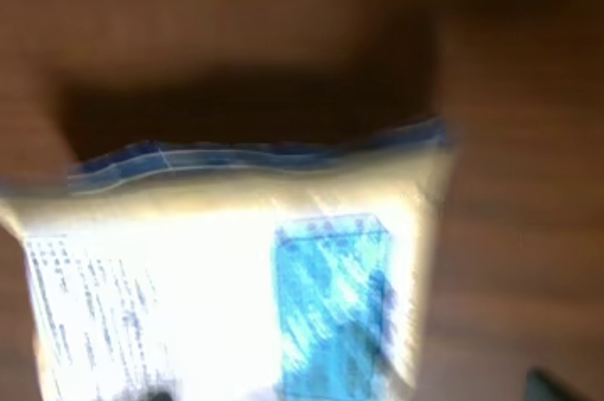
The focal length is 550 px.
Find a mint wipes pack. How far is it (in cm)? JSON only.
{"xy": [230, 260], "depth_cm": 15.5}
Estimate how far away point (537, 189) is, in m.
0.184
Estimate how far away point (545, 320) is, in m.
0.193
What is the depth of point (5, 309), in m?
0.202
